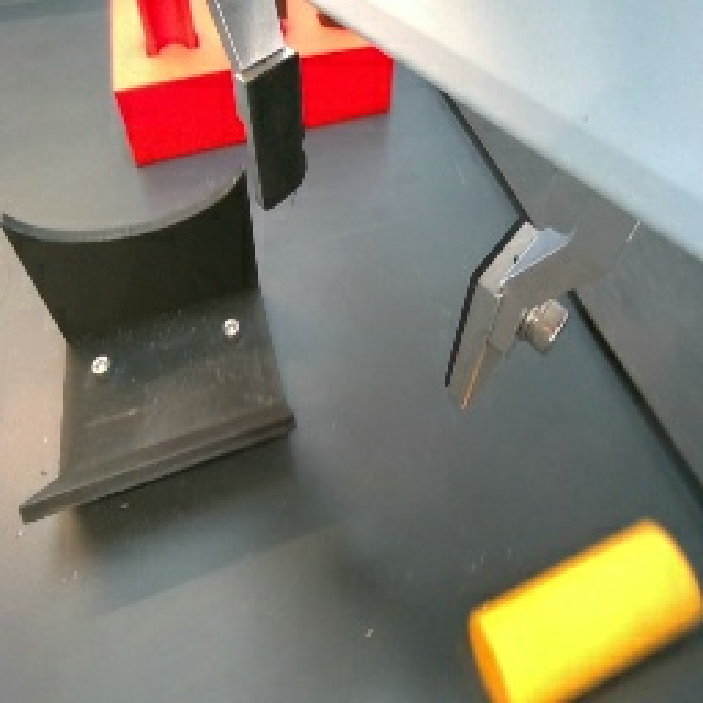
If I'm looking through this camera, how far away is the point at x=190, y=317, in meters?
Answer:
0.269 meters
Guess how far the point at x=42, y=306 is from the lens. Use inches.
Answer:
11.0 inches
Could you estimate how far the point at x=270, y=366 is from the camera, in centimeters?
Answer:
25.4 centimeters
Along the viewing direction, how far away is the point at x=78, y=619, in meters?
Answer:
0.194 meters
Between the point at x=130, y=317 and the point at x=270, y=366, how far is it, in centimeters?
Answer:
9.0 centimeters
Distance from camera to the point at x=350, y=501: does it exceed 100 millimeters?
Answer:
Yep
